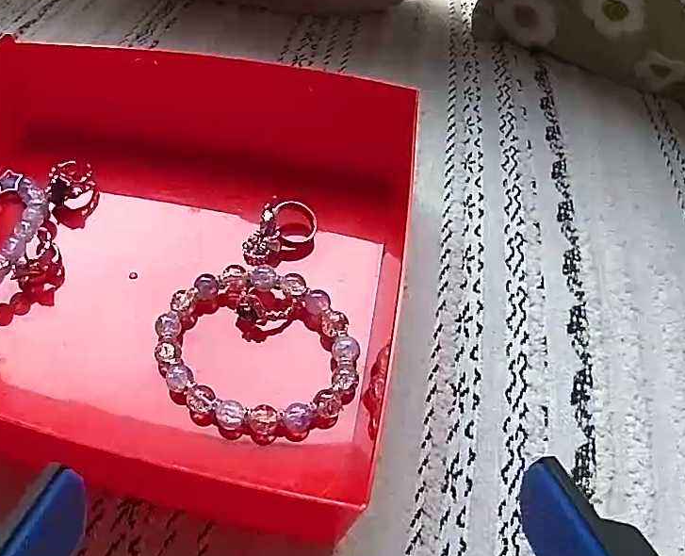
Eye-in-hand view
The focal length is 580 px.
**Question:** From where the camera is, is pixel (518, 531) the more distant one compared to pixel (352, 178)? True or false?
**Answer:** false

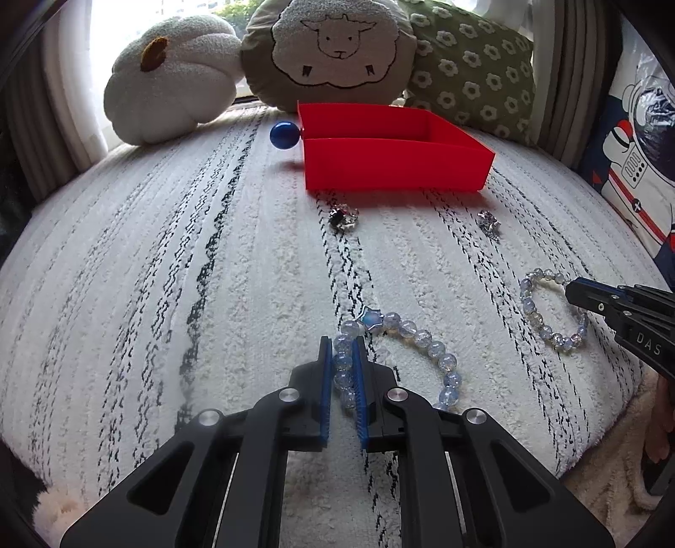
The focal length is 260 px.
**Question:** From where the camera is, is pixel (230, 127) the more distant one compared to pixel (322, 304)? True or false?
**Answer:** true

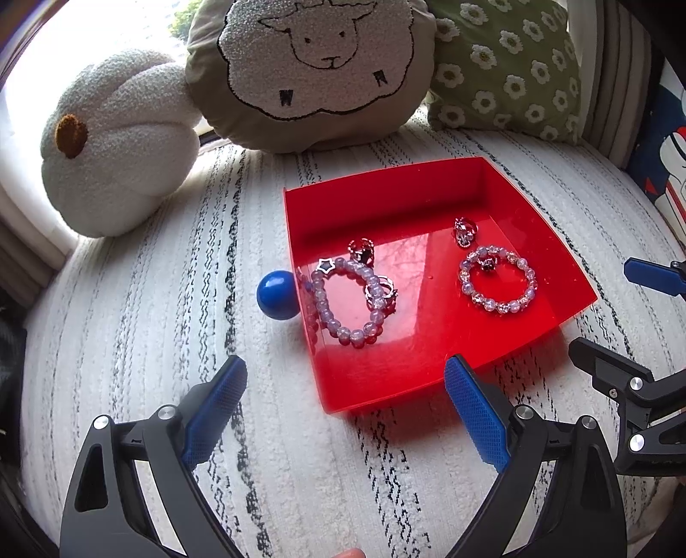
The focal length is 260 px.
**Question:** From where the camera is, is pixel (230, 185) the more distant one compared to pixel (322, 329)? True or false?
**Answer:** true

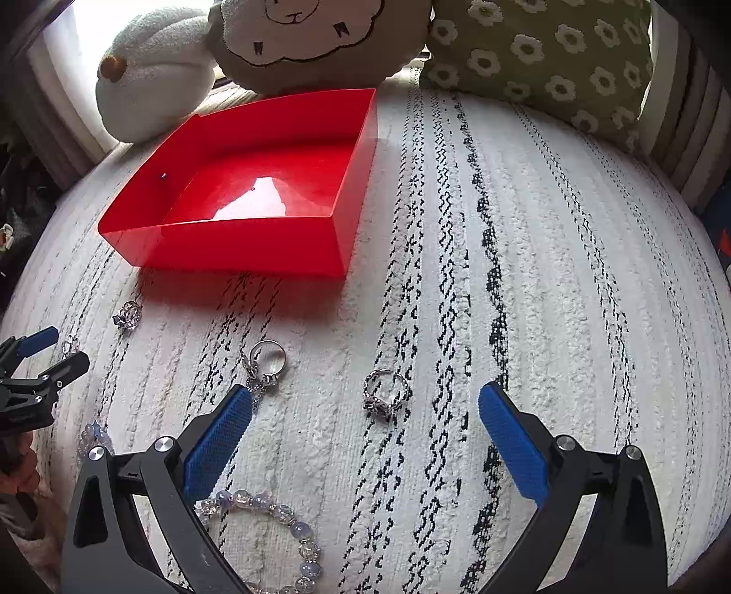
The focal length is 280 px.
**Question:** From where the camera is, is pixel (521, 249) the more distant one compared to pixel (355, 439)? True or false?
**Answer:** true

